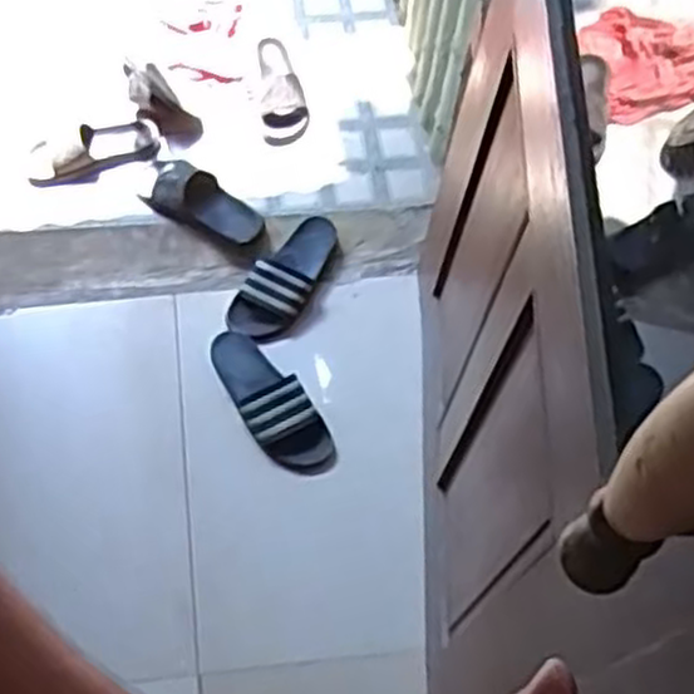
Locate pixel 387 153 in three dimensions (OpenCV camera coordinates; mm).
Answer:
(73, -367, 1741)

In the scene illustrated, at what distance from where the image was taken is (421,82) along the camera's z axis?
5.737 ft

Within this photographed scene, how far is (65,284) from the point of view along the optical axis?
1591 mm

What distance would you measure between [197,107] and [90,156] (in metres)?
0.240

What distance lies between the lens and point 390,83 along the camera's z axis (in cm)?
191.7

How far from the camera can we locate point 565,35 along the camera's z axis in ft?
2.675

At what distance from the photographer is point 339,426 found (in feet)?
5.136

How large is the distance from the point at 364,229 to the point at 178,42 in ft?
1.851

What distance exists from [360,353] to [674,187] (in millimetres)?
668

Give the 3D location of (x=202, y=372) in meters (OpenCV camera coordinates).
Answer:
(-0.241, 0.036, 1.553)

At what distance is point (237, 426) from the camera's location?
1522 millimetres

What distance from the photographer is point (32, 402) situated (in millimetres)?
1521

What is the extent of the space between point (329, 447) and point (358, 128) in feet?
2.059

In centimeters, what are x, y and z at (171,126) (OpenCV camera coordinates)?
(-32.9, -41.4, 168.4)

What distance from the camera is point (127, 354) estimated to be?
1.570 metres

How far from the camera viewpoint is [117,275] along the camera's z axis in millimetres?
1607

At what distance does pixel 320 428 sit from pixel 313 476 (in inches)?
3.09

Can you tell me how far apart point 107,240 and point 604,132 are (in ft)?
3.079
